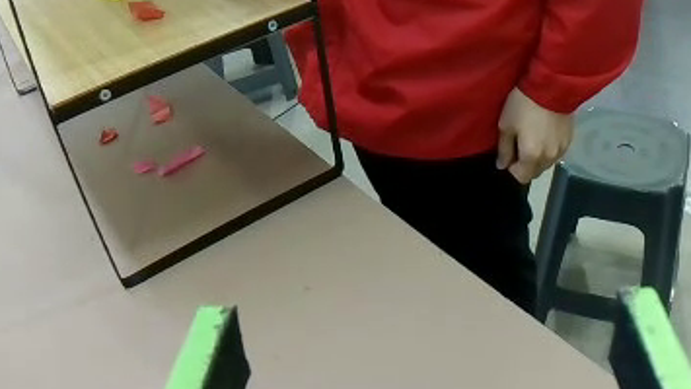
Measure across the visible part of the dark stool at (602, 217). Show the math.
Physical size ≈ 26.8 cm
Opposite edges: (545, 211), (681, 227)
Apparent size = √((681 - 545)² + (227 - 211)²) = 137 px
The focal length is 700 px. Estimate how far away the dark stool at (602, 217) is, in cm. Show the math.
Distance = focal length × physical size / apparent size = 700 × 26.8 / 137 = 136.9 cm
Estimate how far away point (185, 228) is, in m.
0.550
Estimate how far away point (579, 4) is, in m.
0.561
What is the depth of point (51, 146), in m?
0.662
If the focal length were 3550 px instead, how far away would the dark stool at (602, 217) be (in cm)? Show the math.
Distance = focal length × physical size / apparent size = 3550 × 26.8 / 137 = 694.5 cm
